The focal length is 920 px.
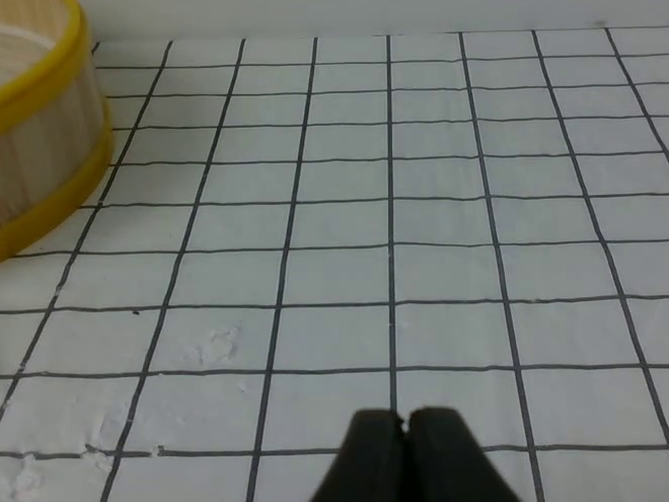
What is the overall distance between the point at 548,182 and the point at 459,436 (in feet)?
1.207

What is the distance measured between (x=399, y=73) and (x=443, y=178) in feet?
0.429

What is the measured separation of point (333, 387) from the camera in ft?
1.134

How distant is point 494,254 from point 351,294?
0.069 m

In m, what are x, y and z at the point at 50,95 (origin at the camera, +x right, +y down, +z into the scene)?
(-0.129, -0.071, 0.426)

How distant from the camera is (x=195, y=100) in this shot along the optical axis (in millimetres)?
555

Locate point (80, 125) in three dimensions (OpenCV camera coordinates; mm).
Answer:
(-124, -62, 457)

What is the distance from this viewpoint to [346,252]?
417 mm

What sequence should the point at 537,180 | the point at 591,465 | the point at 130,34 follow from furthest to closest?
the point at 130,34, the point at 537,180, the point at 591,465

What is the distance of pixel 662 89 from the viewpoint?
53.1 centimetres

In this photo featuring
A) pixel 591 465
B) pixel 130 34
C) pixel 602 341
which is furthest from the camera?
pixel 130 34

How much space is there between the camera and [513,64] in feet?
1.882

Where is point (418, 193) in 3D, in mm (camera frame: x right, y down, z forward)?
(42, -29, 455)

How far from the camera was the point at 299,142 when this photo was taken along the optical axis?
19.85 inches

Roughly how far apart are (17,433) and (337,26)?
372 millimetres

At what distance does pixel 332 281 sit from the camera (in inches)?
15.74

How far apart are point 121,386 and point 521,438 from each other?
0.494ft

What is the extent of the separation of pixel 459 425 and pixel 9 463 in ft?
0.850

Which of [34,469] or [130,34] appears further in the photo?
[130,34]

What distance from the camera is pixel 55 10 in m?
0.515

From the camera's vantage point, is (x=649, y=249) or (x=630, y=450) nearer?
(x=630, y=450)

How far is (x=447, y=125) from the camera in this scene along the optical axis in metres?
0.513

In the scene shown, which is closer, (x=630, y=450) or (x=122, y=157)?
(x=630, y=450)
